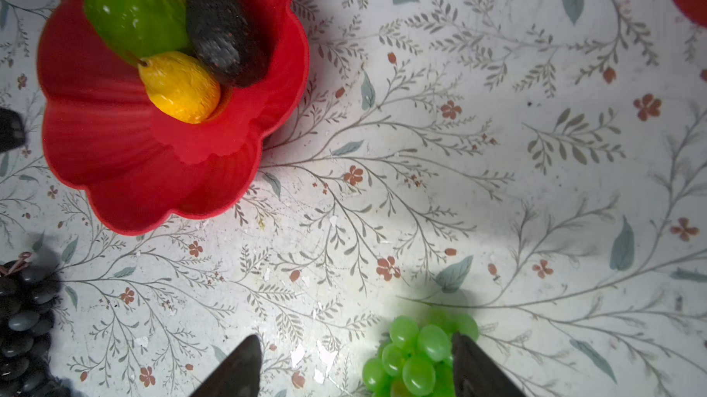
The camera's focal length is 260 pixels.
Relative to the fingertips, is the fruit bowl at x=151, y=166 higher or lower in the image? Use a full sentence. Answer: The fruit bowl at x=151, y=166 is higher in the image.
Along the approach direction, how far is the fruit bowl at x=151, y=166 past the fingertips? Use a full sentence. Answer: Along the gripper's pointing direction, the fruit bowl at x=151, y=166 lies ahead of the fingertips by 170 mm.
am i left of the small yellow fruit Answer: no
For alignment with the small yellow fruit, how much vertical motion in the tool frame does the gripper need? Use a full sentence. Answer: According to the wrist camera, the small yellow fruit sits relative to the claw's center line at 70 mm up.
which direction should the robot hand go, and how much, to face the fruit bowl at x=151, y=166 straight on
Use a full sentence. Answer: The sideways and vertical offset from the gripper's axis to the fruit bowl at x=151, y=166 is 190 mm to the left and 6 mm up.
